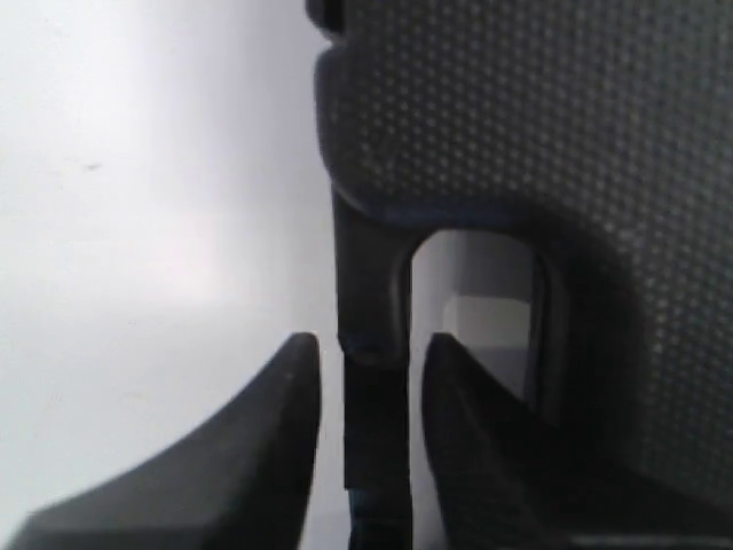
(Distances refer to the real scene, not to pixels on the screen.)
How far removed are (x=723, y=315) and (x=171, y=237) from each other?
130 millimetres

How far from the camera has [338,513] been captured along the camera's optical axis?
17.0 centimetres

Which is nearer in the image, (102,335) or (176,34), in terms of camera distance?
(176,34)

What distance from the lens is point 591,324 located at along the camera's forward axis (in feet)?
0.277

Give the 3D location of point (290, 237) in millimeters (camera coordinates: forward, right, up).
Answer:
(150, -20, 3)

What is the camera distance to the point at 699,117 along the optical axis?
70mm

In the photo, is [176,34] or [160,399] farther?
[160,399]

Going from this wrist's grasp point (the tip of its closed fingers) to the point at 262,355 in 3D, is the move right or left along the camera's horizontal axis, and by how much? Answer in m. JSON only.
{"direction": "left", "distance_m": 0.031}

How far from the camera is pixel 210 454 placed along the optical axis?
7.2cm

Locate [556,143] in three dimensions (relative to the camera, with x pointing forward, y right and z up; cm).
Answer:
(7.4, 2.5, 1.4)

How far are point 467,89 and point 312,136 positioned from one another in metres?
0.071

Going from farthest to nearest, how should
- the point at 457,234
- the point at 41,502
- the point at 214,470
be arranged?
1. the point at 41,502
2. the point at 457,234
3. the point at 214,470

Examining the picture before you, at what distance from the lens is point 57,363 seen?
0.575ft

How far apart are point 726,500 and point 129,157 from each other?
0.486ft

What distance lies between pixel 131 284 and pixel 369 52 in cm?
11.3

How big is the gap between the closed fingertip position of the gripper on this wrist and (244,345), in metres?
0.055

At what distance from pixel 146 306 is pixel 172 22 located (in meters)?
0.078

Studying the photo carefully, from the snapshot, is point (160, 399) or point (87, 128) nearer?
point (87, 128)

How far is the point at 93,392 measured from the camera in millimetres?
176

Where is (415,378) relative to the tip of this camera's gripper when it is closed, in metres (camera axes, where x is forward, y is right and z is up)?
(0.033, 0.012, -0.003)

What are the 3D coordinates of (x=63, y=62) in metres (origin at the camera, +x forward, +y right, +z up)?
(0.148, -0.078, 0.049)

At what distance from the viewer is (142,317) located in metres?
0.165

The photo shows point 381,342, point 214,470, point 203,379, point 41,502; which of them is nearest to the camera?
point 214,470

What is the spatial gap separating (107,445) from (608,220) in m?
0.169

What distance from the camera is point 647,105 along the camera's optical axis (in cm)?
7.1

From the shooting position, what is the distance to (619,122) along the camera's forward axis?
0.235 feet

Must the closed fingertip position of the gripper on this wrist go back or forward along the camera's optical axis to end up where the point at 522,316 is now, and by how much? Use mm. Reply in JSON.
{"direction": "forward", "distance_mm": 23}
